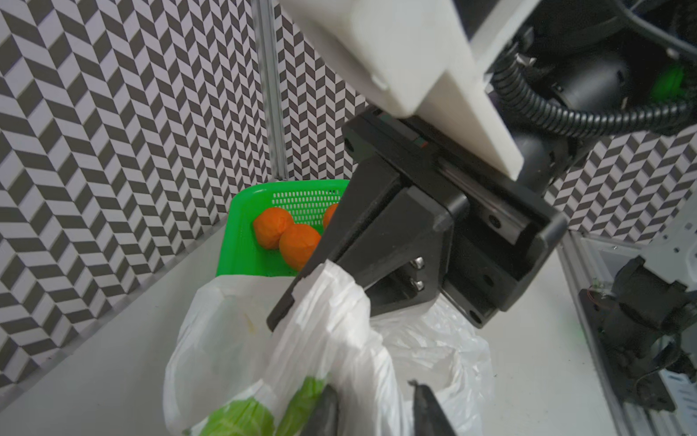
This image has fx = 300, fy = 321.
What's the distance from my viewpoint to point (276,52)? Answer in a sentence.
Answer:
From the lens, point (276,52) is about 68.8 cm away.
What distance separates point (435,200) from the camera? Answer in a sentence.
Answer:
Point (435,200) appears at a camera distance of 10.7 cm.
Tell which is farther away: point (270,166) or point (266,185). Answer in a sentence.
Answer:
When point (270,166) and point (266,185) are compared by camera distance, the farther is point (270,166).
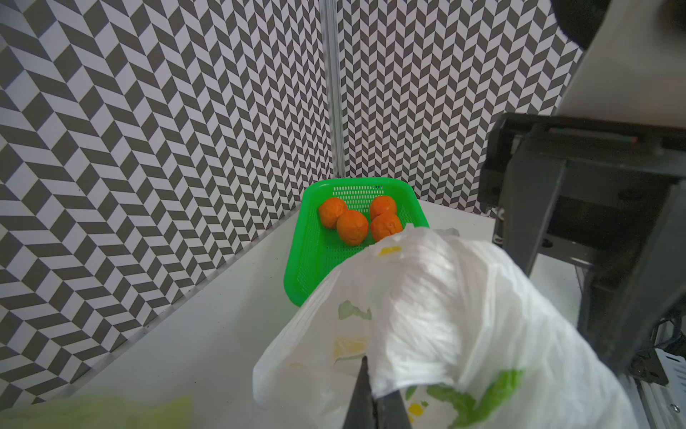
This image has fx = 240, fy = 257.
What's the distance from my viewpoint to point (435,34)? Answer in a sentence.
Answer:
From the lens, point (435,34) is about 55.2 cm away.
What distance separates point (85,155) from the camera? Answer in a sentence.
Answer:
Point (85,155) appears at a camera distance of 31.1 cm.
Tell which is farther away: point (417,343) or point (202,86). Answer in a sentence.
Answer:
When point (417,343) and point (202,86) are compared by camera distance, the farther is point (202,86).
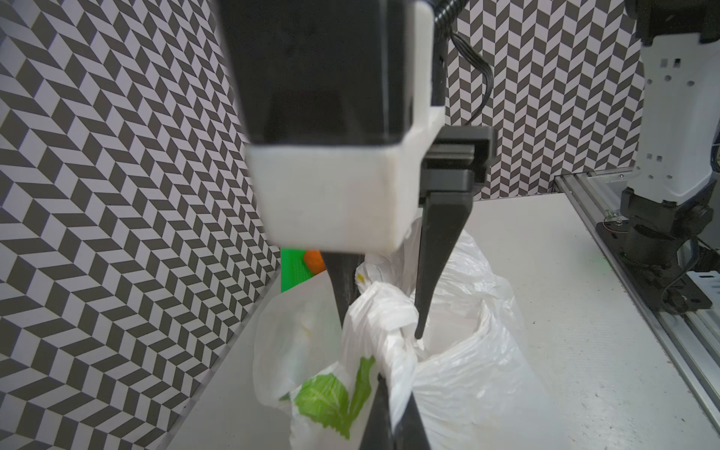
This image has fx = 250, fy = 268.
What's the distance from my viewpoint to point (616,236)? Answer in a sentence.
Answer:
From the lens, point (616,236) is about 45.2 cm away.
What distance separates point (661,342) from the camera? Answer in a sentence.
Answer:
Point (661,342) appears at a camera distance of 33.1 cm.
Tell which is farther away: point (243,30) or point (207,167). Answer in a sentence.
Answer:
When point (243,30) and point (207,167) are compared by camera distance, the farther is point (207,167).
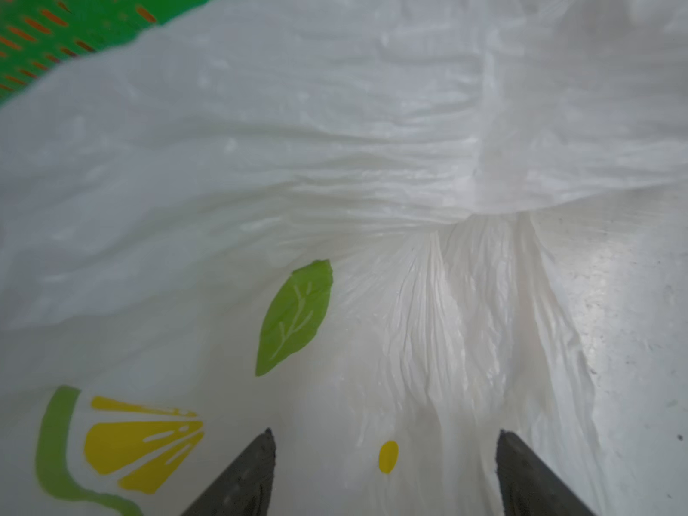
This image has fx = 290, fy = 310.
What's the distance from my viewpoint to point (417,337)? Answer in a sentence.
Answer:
From the lens, point (417,337) is about 12.7 cm away.
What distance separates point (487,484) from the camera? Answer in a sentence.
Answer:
Point (487,484) appears at a camera distance of 11.2 cm.
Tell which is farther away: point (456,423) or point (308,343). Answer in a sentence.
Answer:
When point (456,423) and point (308,343) are compared by camera distance, the farther is point (308,343).
